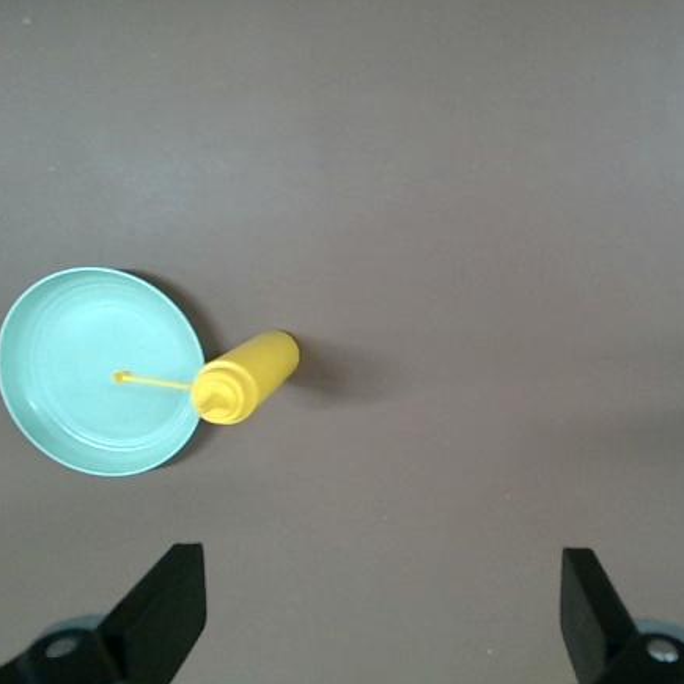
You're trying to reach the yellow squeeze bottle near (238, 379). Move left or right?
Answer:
Left
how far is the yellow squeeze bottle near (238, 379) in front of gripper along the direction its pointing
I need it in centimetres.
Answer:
~26.2 cm
